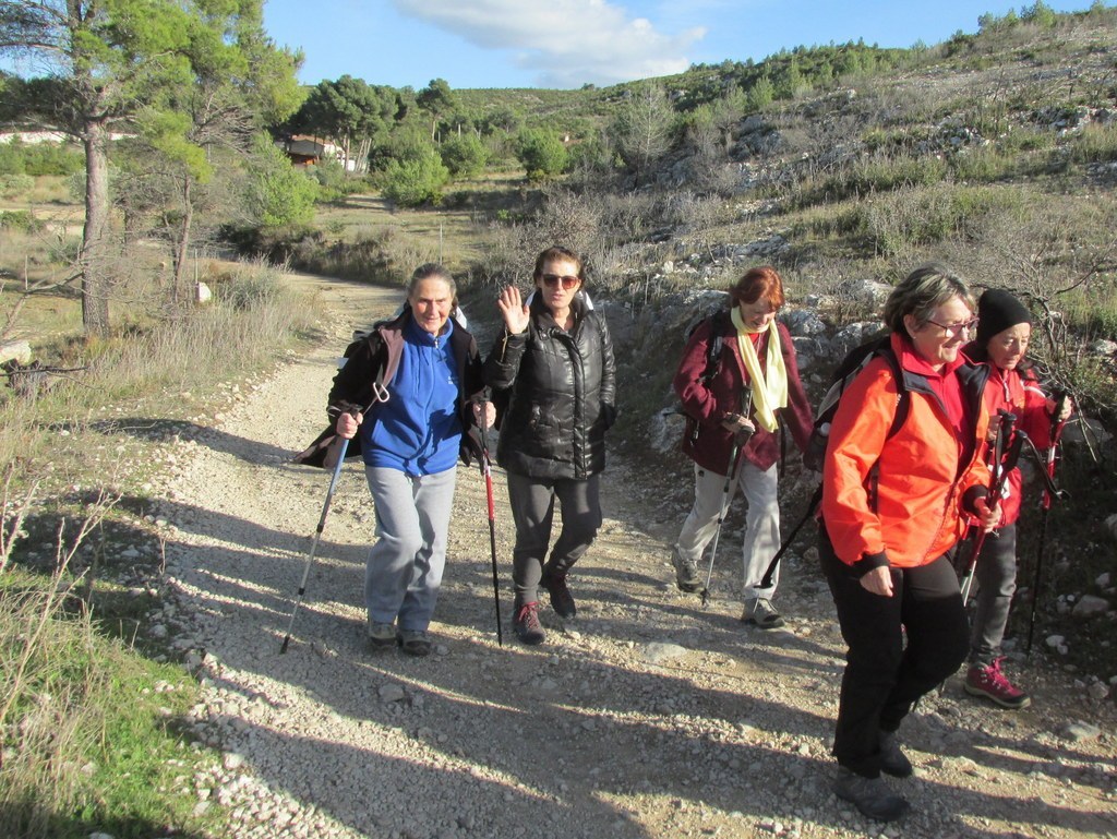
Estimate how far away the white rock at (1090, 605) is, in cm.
393.9
